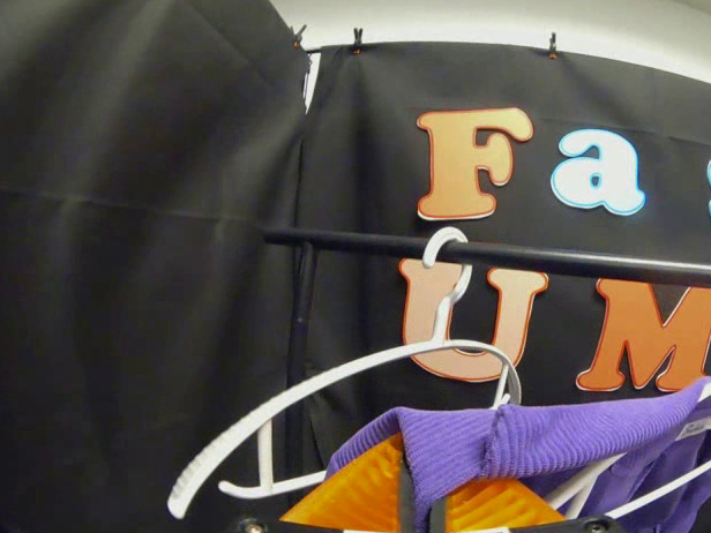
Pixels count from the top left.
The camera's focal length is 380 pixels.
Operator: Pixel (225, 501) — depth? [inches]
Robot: 22.3
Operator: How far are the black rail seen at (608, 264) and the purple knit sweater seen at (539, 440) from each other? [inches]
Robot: 5.8
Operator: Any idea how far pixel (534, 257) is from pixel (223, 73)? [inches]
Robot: 26.7
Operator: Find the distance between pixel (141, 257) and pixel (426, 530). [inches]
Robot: 20.2
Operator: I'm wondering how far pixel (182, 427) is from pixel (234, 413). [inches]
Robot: 5.6
